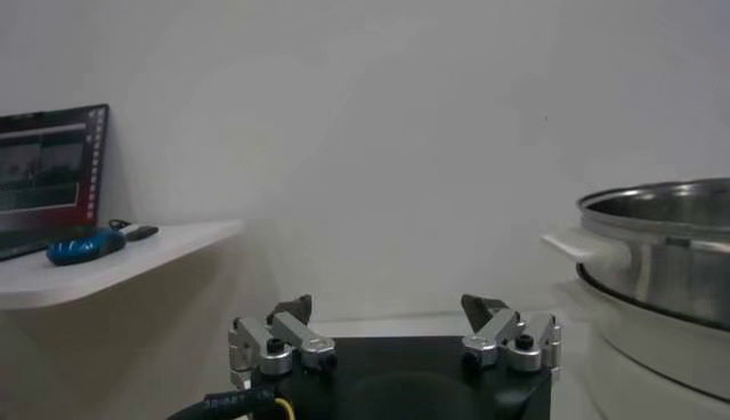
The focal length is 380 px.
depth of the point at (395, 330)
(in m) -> That's 0.649 meters.
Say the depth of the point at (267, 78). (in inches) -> Roughly 25.8 inches from the viewpoint.
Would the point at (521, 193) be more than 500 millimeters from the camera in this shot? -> yes
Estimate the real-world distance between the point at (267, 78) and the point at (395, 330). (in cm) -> Around 49.2 centimeters.
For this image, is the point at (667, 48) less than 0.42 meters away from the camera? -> no
